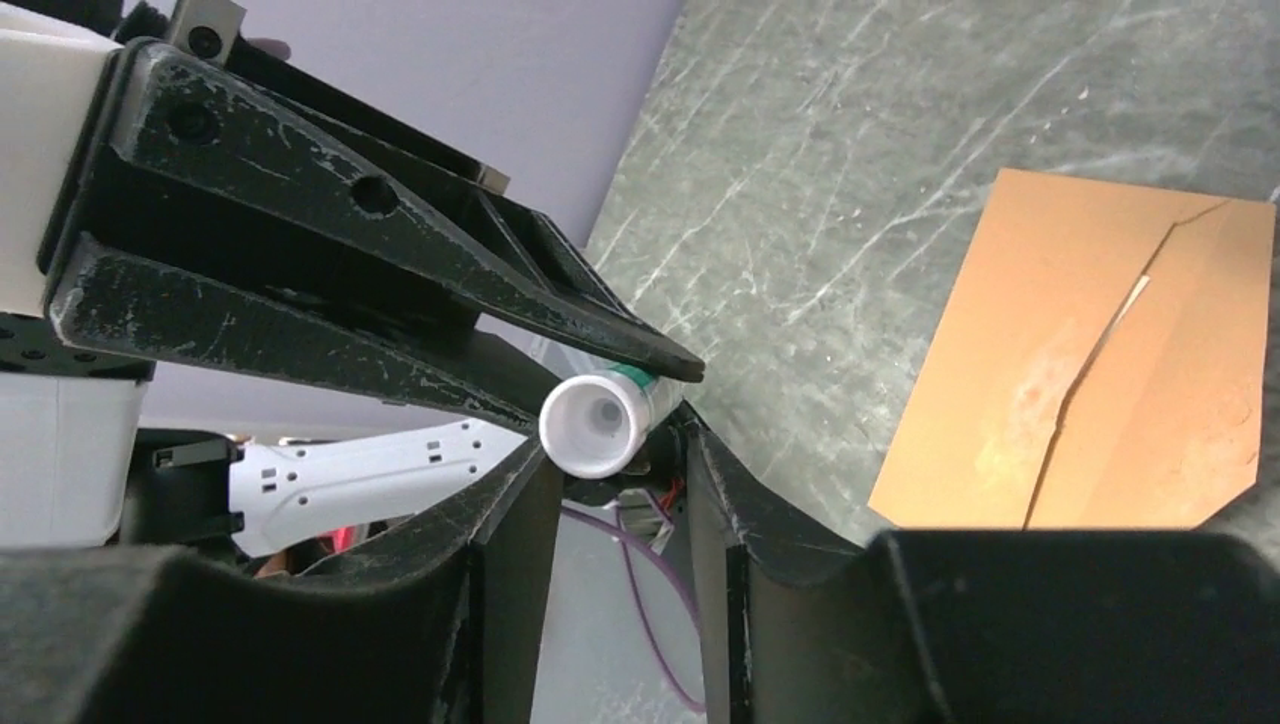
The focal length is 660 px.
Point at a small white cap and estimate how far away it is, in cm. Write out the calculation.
Location: (593, 421)
Edge pixels: (555, 462), (634, 383)
Size in pixels = √((634 − 555)² + (462 − 383)²) = 112 px
Physical size ≈ 2.4 cm
Distance from the camera = focal length × physical size ÷ size in pixels = 660 × 2.4 ÷ 112 = 14.1 cm
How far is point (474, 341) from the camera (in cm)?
15.3
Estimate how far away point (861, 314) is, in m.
0.442
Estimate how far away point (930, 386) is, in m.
0.396
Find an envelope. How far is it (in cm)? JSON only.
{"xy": [1081, 423], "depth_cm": 32.8}
